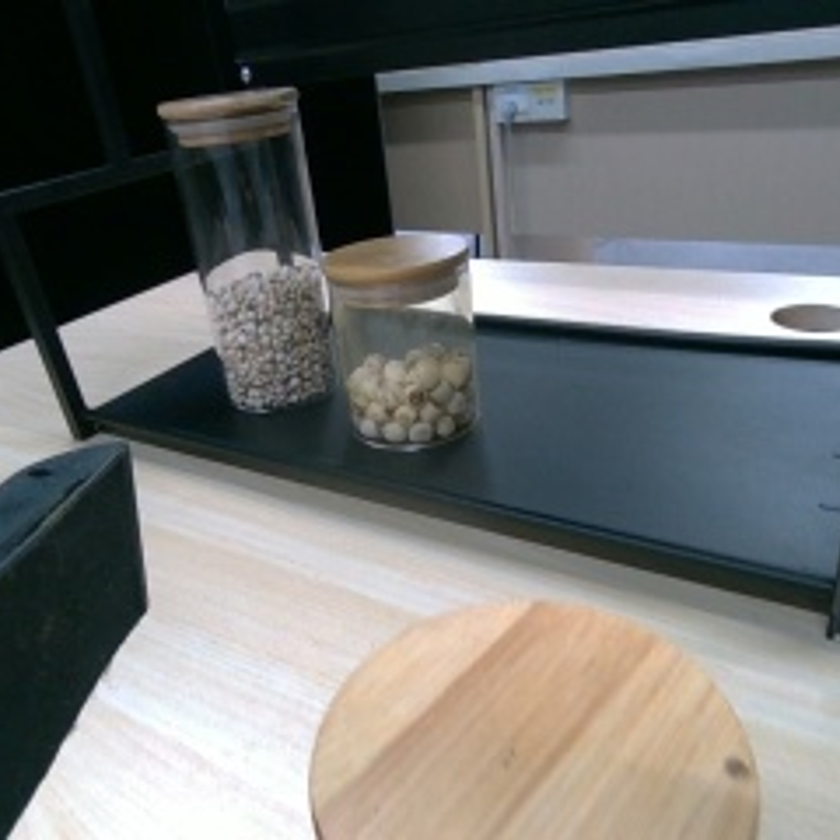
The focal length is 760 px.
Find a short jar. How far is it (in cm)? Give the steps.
Position in the image: (404, 351)
Opposite edges: (337, 349), (473, 334)
Span in the image = √((473 − 337)² + (349 − 334)²) = 137 px
True span ≈ 6.5 cm
Distance from the camera = focal length × true span / span in the image = 760 × 6.5 / 137 = 36.1 cm
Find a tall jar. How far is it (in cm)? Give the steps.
Position in the image: (260, 264)
Opposite edges: (226, 96), (275, 410)
Span in the image = √((275 − 226)² + (410 − 96)²) = 318 px
True span ≈ 16.6 cm
Distance from the camera = focal length × true span / span in the image = 760 × 16.6 / 318 = 39.7 cm
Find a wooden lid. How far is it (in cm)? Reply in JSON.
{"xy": [533, 726], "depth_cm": 15.4}
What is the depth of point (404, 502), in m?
0.34
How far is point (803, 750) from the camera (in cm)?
20.1
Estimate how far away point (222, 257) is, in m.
0.40
